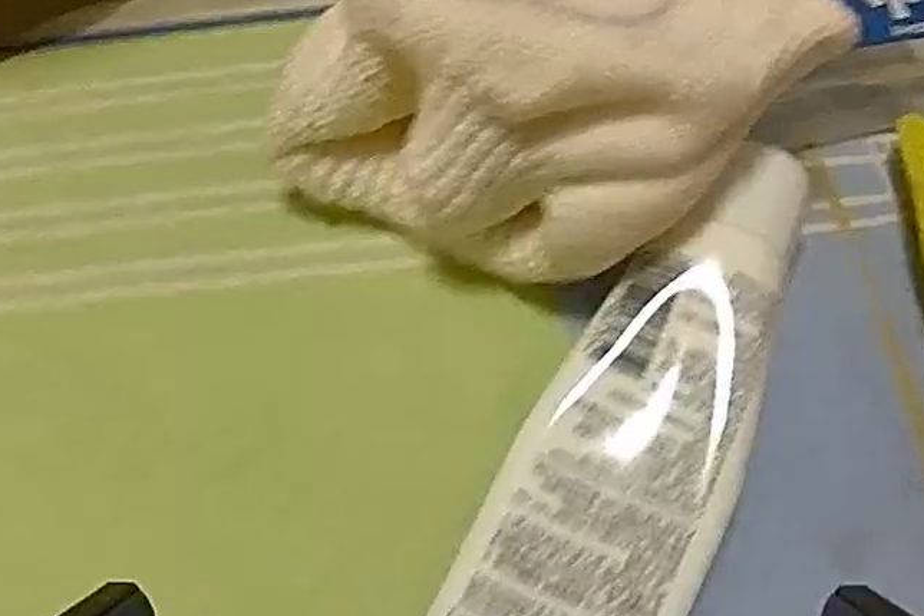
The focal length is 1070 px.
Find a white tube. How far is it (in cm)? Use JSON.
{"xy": [607, 490], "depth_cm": 19.0}
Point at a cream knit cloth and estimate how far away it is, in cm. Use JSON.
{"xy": [564, 102], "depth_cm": 17.5}
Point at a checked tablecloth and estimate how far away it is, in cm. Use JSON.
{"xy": [19, 432], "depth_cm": 19.7}
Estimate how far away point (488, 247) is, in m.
0.207
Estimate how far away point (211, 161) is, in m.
0.229
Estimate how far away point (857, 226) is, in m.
0.238
